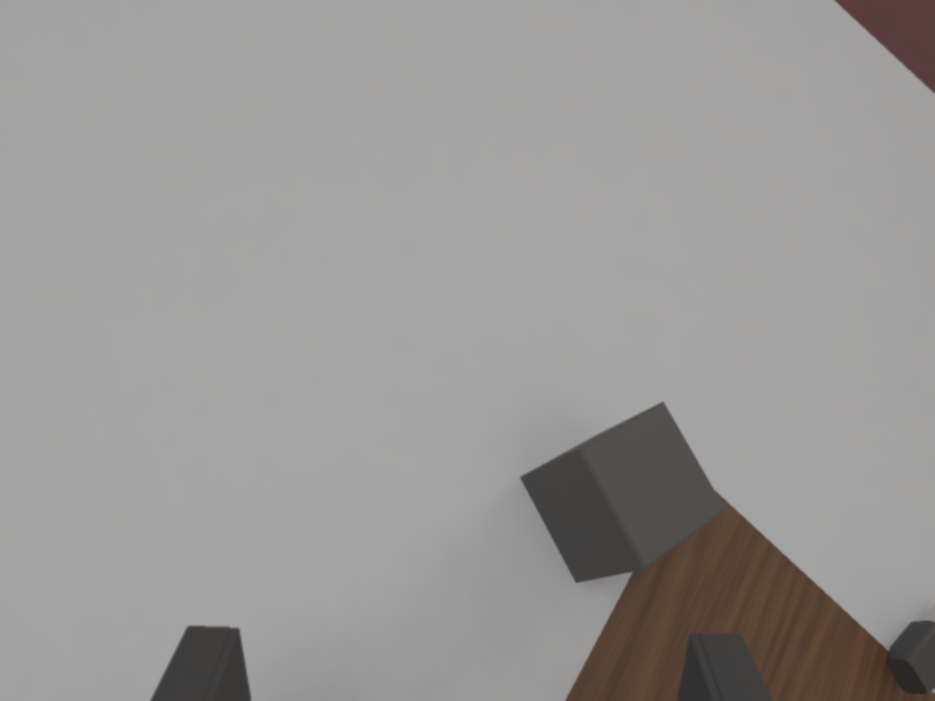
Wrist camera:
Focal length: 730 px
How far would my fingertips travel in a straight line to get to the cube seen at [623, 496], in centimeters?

The fingertips are 9.1 cm from the cube seen at [623, 496].

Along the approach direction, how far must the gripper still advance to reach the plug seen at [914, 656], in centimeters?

9.5 cm.

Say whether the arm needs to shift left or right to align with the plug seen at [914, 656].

Right!

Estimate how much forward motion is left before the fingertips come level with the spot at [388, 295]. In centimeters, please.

Approx. 13.1 cm.

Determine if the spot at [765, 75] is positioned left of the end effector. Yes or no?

No

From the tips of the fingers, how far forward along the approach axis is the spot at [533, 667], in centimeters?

Around 6.4 cm to go.

